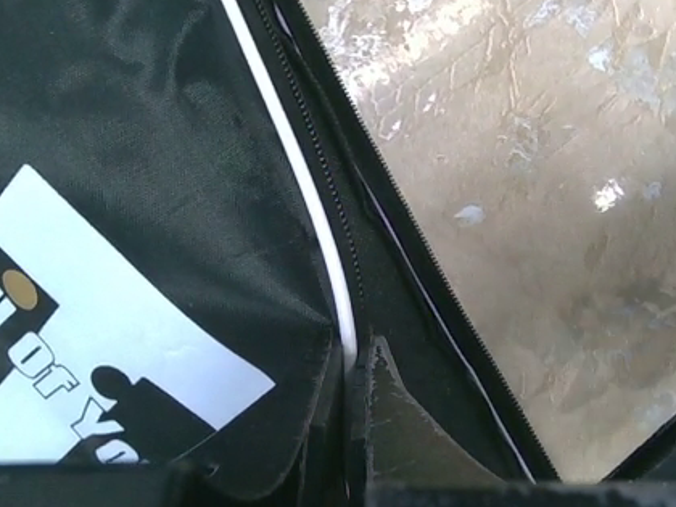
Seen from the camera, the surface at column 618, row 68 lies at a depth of 0.22 metres.
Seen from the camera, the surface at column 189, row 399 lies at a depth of 0.19 metres.
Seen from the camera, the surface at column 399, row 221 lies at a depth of 0.22 metres.
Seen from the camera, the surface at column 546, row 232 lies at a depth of 0.22 metres.
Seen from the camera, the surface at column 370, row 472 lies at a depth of 0.07 metres.
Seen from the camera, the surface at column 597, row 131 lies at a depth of 0.22 metres.
